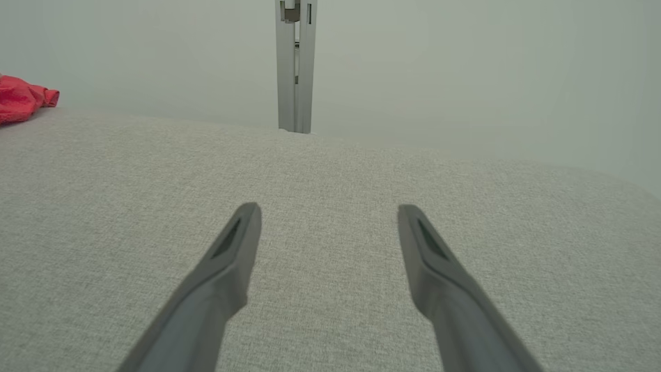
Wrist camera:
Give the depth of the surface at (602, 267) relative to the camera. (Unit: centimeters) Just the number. 28.0
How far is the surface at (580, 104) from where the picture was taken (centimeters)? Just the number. 68.1
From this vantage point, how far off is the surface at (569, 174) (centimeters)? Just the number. 43.0
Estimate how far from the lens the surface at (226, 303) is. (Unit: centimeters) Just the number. 8.1
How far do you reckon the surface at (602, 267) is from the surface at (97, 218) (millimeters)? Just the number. 415
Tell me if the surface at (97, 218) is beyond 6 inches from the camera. yes
